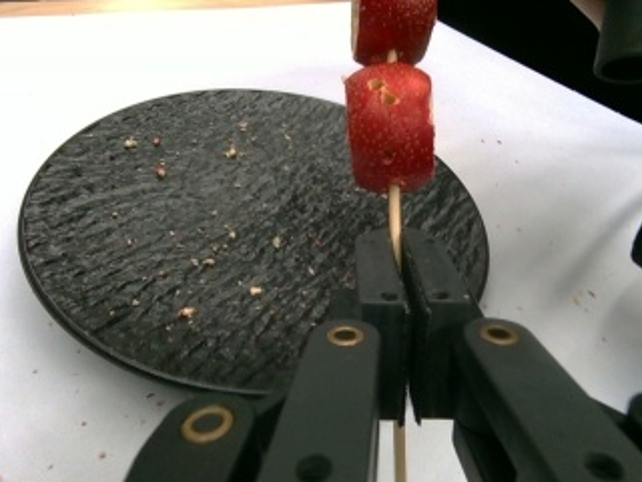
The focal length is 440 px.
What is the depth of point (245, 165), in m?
0.241
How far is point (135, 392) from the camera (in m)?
0.151
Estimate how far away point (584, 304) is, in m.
0.228
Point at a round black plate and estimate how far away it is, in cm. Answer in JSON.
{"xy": [223, 235], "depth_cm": 20.0}
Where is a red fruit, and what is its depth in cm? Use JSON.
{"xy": [388, 87], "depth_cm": 9.2}
